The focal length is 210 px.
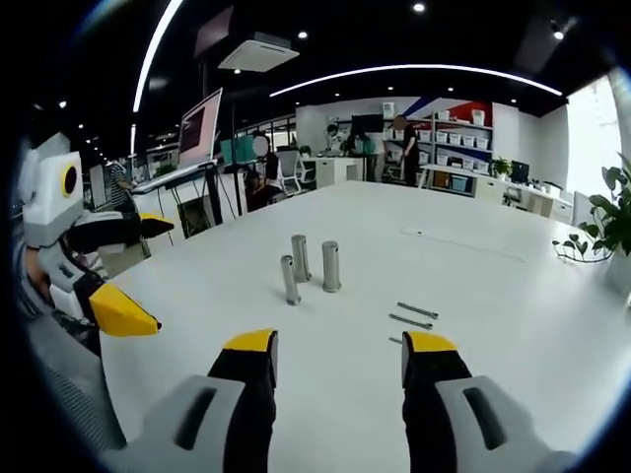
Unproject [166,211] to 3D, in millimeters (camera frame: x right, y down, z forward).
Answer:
(-1430, -263, 1412)

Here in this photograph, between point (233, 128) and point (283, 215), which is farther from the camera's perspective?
point (233, 128)

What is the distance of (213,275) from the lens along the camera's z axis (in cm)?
30.0

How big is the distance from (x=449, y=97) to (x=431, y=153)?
70.86 inches

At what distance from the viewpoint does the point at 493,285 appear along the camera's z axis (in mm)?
245

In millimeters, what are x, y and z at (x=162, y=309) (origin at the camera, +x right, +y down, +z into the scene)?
(-235, 97, 213)

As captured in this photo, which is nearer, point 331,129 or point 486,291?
point 486,291

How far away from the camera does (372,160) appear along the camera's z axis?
154.04 inches

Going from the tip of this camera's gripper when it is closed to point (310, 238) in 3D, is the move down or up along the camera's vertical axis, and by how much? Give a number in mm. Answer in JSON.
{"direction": "up", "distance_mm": 66}

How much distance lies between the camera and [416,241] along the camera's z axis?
15.64 inches

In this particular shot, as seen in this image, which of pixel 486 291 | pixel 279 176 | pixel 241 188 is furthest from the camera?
pixel 279 176

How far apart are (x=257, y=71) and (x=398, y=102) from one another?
374.8 centimetres

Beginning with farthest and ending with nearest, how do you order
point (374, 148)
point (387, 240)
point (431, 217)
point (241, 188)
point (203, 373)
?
point (374, 148) → point (241, 188) → point (431, 217) → point (387, 240) → point (203, 373)

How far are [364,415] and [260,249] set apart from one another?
327 millimetres

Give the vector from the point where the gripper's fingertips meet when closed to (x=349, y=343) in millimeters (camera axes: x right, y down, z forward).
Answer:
(17, 40, 64)

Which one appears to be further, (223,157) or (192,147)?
(223,157)

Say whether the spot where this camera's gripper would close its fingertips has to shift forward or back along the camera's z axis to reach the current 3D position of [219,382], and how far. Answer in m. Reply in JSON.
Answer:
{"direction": "back", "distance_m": 0.071}

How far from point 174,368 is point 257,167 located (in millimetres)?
2565

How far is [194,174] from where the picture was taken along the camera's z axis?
1.736 ft

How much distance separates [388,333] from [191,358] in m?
0.21

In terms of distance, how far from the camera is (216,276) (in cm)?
29.8

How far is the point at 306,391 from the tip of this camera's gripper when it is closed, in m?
0.07

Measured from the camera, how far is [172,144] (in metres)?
3.87

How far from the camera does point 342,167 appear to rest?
3.55 metres

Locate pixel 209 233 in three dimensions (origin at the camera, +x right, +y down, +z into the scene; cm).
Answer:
(-30.3, -2.1, 47.0)

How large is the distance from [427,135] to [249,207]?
4.43m

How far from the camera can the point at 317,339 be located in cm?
19.5
